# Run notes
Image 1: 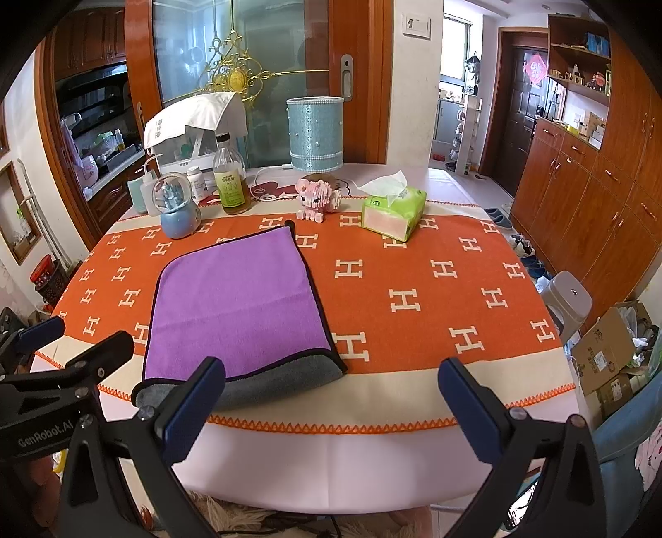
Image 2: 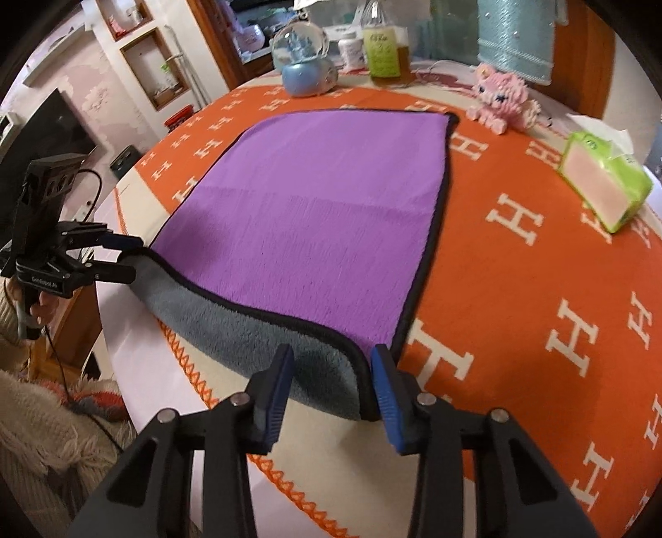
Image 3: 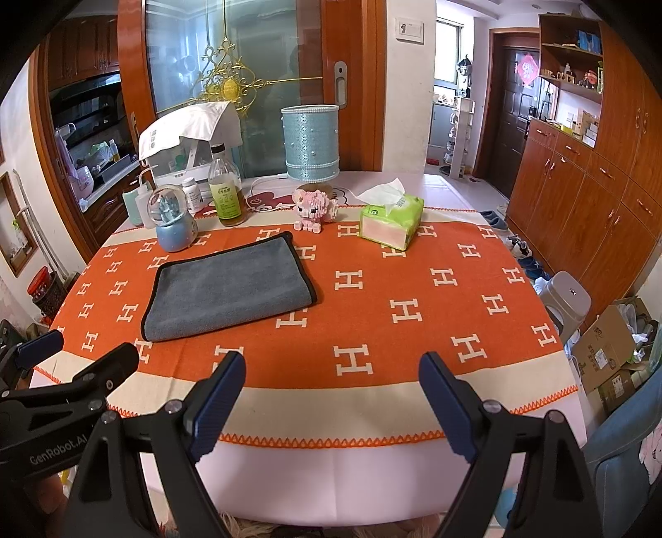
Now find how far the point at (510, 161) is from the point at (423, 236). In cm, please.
281.7 cm
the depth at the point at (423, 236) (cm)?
51.8 cm
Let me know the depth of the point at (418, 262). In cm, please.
45.9 cm
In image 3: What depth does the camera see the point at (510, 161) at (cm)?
214.6 cm
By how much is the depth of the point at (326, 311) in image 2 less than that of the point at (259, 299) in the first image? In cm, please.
22.1 cm
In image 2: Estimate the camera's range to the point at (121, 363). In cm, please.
18.7 cm
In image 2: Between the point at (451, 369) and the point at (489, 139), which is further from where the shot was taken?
The point at (489, 139)
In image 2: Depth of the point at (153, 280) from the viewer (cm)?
19.6 cm
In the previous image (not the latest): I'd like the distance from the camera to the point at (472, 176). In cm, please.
19.8 cm
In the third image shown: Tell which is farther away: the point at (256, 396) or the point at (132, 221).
The point at (132, 221)
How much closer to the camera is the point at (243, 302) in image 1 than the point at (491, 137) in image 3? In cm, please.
191.9 cm
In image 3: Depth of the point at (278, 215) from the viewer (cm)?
59.2 cm
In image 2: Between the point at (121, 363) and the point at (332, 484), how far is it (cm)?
23.6 cm
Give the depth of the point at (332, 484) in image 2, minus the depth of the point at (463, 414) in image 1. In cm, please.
3.0 cm
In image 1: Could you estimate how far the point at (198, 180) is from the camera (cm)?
60.2 cm
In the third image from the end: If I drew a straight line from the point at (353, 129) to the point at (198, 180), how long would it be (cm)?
51.0 cm
